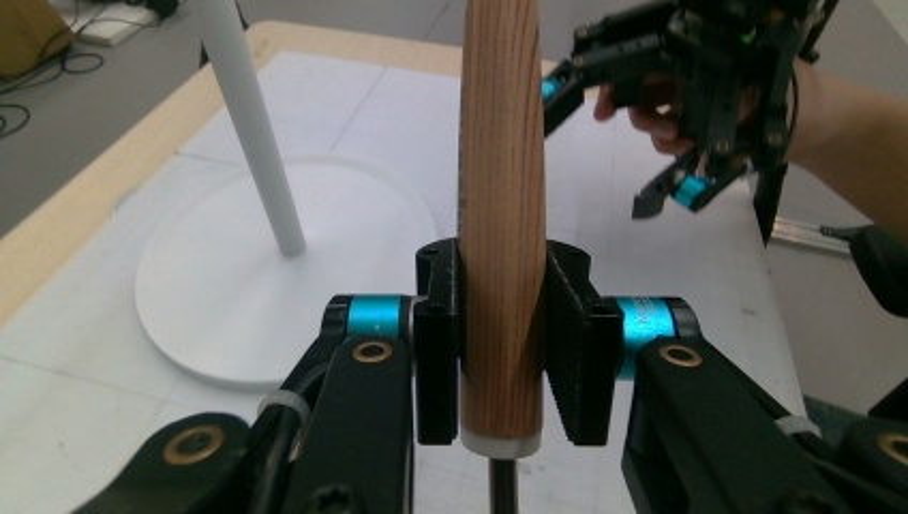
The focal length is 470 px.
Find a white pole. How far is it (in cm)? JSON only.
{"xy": [221, 28], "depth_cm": 20.4}
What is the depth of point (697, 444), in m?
0.054
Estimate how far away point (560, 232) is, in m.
0.369
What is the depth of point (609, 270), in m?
0.346
